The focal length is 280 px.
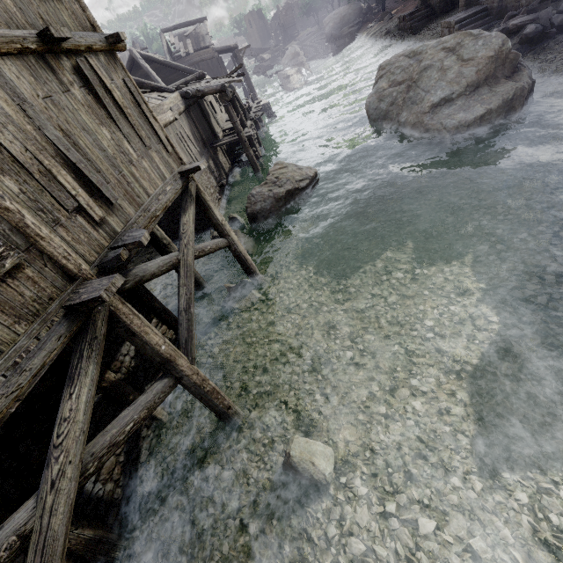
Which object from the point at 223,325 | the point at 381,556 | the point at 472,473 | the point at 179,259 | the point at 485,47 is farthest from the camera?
the point at 485,47

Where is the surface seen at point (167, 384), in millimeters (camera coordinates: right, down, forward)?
(-2035, 1846, 5027)

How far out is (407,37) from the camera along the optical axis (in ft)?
94.5

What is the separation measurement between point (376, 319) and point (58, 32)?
830 centimetres

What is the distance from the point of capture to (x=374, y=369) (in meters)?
6.55

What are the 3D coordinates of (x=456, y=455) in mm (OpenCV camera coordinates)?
(3053, 3038, 4922)

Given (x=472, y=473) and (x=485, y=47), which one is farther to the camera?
(x=485, y=47)

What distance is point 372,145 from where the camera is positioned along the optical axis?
1580cm

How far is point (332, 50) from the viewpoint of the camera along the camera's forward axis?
4747cm

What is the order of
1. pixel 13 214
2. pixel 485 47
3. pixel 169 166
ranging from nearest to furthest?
pixel 13 214, pixel 169 166, pixel 485 47

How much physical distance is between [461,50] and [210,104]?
1558 cm

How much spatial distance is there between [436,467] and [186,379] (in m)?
4.75

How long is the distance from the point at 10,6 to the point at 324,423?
28.6ft

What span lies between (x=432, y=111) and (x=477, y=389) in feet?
41.2

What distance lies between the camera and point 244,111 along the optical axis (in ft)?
62.8

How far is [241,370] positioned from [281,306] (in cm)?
238

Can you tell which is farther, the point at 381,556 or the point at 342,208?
the point at 342,208

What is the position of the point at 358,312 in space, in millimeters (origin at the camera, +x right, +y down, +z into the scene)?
(2160, 876, 7898)

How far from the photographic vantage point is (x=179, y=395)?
775cm

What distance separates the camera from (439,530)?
14.2 ft

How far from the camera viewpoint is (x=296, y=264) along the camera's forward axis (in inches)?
409

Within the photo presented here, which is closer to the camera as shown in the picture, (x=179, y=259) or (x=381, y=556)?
(x=381, y=556)

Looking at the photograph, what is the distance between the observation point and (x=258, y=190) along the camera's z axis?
41.1ft
